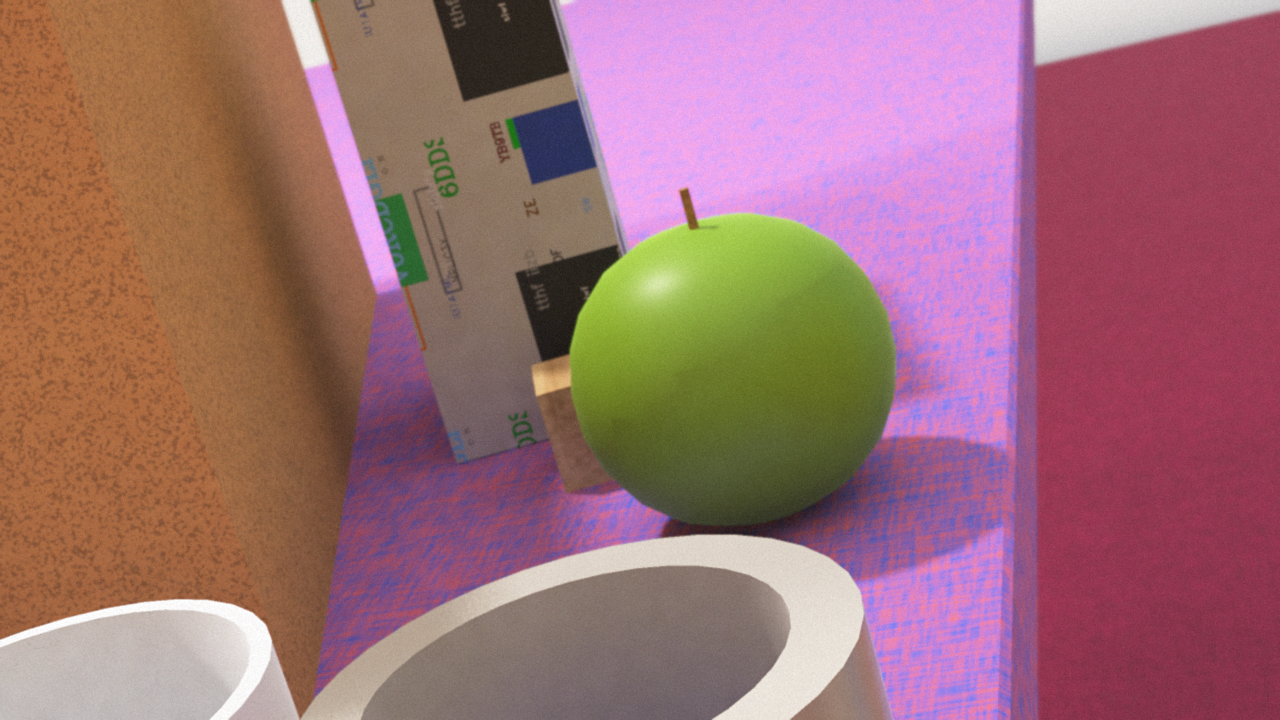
- Checking: how far is the surface at 192,687 from my camera right now, in cm? Reply in plain English.
- The surface at 192,687 appears at a camera distance of 32.3 cm.
- What's the camera depth reading for the surface at 388,681, in cm? Reply in plain English.
- The distance from the camera to the surface at 388,681 is 36.7 cm.
- How far are the surface at 721,334 and the surface at 308,330 from each other, in cm? Reply in plain English.
- As the crow flies, the surface at 721,334 to the surface at 308,330 is 20.6 cm.
